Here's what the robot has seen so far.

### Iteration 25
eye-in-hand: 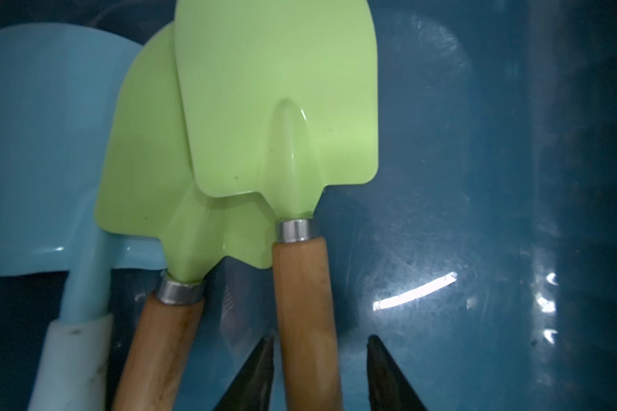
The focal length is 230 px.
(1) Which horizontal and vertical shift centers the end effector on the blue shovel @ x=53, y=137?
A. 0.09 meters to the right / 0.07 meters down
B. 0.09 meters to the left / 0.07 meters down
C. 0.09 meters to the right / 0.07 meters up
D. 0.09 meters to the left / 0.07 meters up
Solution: D
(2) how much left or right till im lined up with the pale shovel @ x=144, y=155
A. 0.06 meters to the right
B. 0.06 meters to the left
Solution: B
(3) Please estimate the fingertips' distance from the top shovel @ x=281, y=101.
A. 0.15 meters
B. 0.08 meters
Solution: B

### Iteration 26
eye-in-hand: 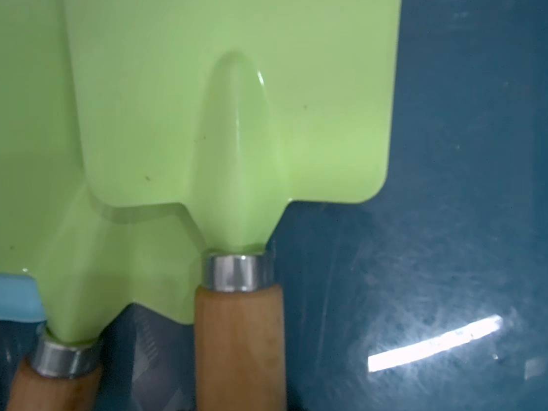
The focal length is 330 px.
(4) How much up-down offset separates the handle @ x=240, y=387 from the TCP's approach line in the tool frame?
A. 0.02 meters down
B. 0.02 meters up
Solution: B

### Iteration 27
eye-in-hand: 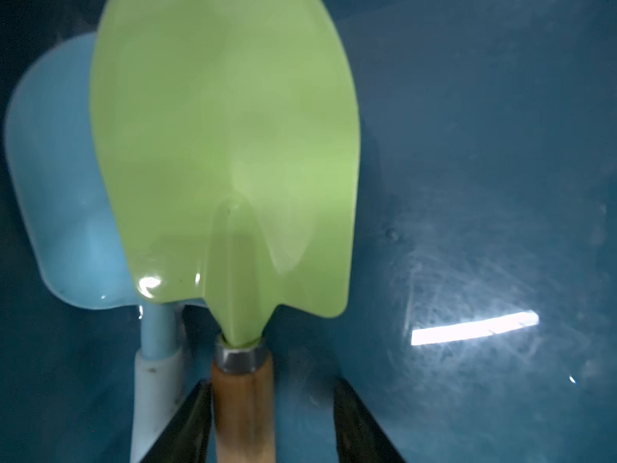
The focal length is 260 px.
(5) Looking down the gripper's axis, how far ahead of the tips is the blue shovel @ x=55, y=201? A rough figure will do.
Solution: 0.01 meters
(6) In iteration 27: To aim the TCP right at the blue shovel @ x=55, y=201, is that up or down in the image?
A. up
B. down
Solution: A
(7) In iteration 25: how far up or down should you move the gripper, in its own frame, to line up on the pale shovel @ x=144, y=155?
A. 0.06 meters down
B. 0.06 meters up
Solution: B
